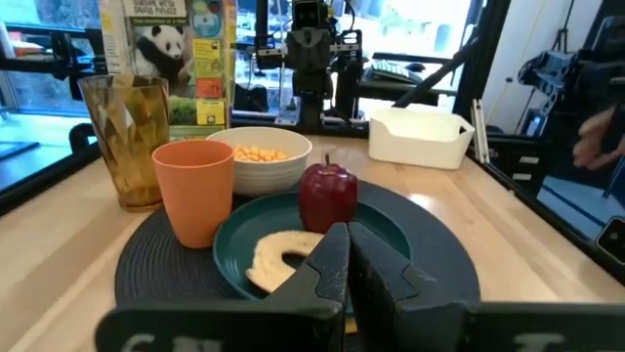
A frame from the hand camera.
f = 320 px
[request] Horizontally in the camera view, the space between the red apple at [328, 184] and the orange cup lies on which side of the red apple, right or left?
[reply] left
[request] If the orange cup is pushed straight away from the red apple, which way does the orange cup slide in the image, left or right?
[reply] left
